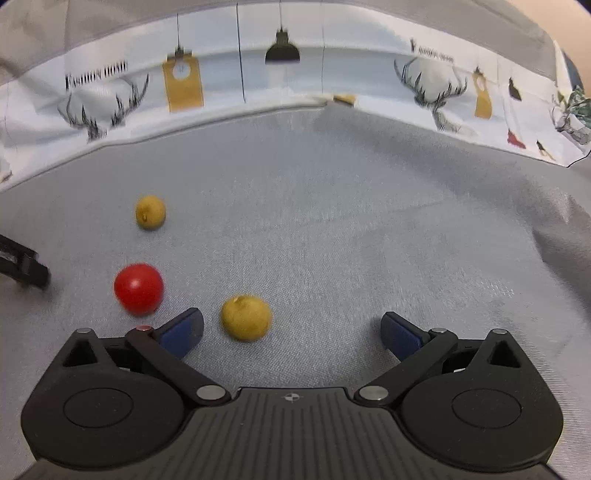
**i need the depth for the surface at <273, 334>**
0.146 meters.

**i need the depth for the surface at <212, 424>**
0.046 meters.

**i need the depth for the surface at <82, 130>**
0.354 meters.

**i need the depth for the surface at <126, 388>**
0.051 meters.

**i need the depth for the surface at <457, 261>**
0.191 meters.

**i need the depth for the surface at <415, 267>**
0.186 meters.

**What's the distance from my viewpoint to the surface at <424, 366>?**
0.067 meters.

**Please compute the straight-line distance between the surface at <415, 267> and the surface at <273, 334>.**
0.111 meters.

